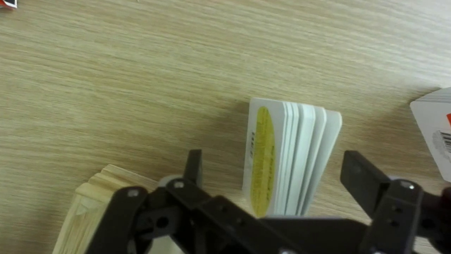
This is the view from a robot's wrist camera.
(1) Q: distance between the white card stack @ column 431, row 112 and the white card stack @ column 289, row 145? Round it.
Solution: Roughly 0.17 meters.
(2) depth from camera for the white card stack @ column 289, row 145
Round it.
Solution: Roughly 0.14 meters.
